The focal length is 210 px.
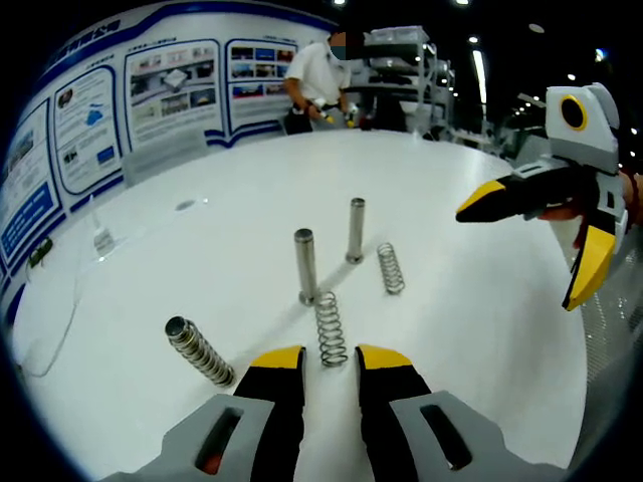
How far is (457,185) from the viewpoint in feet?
1.274

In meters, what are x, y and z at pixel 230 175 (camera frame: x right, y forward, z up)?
(-0.228, 0.452, 0.169)

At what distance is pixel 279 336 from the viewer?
0.430 feet

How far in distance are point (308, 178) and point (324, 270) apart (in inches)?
10.23

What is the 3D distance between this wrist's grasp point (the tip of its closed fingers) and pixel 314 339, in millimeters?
18

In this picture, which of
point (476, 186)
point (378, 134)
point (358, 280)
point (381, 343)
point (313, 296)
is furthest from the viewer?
point (378, 134)

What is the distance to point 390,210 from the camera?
279 millimetres

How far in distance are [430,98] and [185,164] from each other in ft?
9.598

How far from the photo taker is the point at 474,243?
0.212 m

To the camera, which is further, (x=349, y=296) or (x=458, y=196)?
(x=458, y=196)

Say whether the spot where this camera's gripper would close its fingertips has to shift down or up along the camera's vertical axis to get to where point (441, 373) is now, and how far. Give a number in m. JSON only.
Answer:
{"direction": "down", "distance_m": 0.021}

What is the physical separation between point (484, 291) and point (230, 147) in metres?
2.346

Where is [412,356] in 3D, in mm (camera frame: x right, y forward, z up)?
(55, 115, -71)

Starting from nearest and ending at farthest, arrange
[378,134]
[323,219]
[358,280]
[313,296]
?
1. [313,296]
2. [358,280]
3. [323,219]
4. [378,134]

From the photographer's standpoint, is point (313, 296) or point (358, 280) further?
point (358, 280)

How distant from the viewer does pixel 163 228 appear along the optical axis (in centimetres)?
25.8

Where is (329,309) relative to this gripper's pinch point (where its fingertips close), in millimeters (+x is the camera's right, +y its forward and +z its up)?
(-2, 34, 12)

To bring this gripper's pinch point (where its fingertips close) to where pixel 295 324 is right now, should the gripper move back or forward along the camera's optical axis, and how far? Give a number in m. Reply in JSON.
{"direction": "forward", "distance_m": 0.024}

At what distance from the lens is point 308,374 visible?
110 millimetres

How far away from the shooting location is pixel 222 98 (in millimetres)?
1544

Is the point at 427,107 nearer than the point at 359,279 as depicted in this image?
No

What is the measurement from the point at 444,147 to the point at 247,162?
982 millimetres

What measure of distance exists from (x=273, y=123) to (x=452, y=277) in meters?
2.557

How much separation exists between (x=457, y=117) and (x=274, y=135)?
13.776ft

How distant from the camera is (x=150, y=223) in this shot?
10.87 inches

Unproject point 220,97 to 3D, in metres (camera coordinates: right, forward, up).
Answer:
(-1.036, 1.523, 1.455)

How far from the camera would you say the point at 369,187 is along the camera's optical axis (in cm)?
35.0
